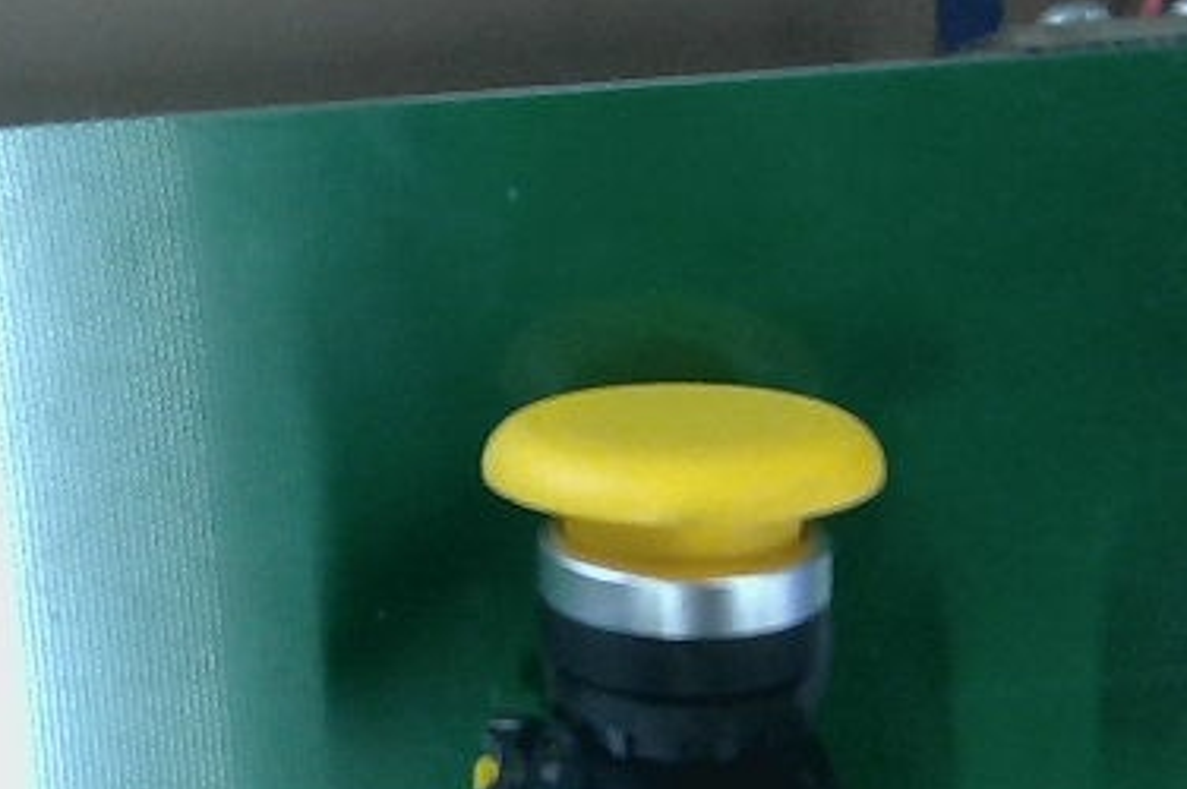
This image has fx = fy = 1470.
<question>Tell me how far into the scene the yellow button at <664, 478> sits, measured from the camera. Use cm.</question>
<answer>Approx. 14.7 centimeters</answer>
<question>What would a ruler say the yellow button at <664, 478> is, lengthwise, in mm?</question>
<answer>Approx. 42 millimeters</answer>
